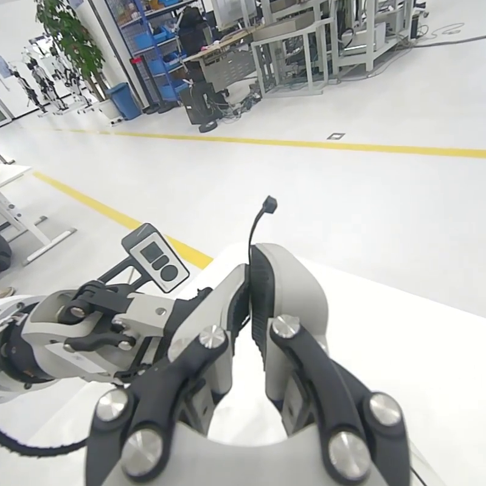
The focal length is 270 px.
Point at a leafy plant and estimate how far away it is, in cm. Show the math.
Location: (58, 20)
Endpoints: (60, 50), (87, 30)
Size in pixels = √((87 − 60)² + (50 − 30)²) = 34 px
Actual size ≈ 52.3 cm
Distance = focal length × actual size / size in pixels = 270 × 52.3 / 34 = 415.3 cm
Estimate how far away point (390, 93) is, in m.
2.621
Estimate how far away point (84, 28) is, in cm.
419.2
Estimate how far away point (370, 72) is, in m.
3.130
